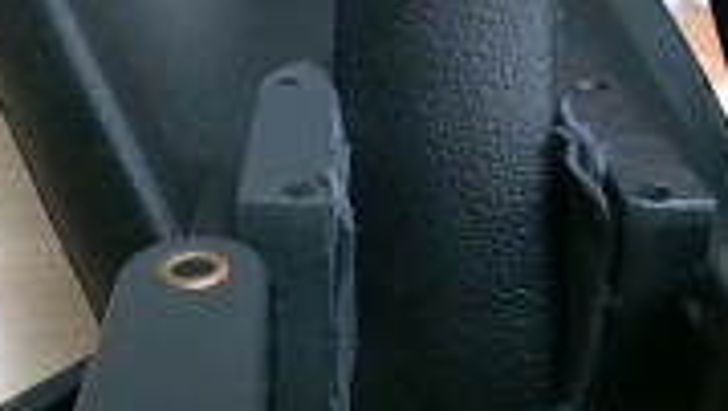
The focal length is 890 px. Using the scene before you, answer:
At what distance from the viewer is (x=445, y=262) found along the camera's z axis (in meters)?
0.09

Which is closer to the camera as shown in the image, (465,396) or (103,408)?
(103,408)

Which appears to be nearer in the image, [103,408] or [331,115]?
[103,408]

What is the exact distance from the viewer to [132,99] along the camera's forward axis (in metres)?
0.10

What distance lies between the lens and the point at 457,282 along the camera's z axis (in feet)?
0.28

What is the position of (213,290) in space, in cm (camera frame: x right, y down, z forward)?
(-1.2, 0.6, 6.9)

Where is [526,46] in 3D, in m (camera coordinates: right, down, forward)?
(0.016, -0.016, 0.086)

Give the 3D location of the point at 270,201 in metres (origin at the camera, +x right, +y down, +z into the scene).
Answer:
(-0.008, 0.000, 0.074)

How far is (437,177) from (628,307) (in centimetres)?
2.1

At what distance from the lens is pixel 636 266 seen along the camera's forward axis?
0.08 m

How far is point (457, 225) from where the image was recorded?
86 millimetres

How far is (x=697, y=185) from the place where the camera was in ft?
0.26

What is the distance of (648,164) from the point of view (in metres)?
0.08

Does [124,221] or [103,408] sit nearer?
[103,408]

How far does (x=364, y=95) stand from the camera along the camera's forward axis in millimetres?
86

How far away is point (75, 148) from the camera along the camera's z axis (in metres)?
0.09

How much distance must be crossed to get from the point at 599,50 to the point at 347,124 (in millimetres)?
97

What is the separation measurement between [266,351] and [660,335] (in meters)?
0.04
